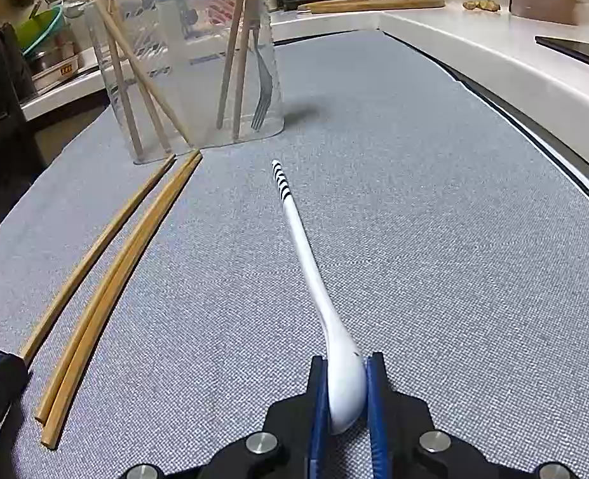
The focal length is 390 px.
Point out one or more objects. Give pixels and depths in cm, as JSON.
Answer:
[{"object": "white spoon", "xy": [311, 265], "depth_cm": 17.4}]

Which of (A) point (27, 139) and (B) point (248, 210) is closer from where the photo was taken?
(B) point (248, 210)

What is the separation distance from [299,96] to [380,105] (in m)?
0.100

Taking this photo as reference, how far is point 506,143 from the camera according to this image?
0.784 feet

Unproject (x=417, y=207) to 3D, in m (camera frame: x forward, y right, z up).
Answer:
(0.198, 0.064, 0.018)

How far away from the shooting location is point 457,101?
0.309 metres

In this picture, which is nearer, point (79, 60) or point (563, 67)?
point (563, 67)

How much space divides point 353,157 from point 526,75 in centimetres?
14.6

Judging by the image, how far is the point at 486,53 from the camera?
0.285m

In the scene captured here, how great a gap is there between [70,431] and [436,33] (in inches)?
19.12

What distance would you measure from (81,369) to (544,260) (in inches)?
8.42

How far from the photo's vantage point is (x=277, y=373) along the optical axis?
0.134 m

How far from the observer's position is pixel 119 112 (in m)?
0.306

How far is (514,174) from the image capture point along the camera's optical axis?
207 mm

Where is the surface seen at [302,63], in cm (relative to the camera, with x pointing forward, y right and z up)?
(51.1, 0.6, 24.8)

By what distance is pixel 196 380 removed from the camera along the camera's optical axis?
0.137 m

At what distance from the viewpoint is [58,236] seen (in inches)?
10.06

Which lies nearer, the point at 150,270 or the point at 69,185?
the point at 150,270
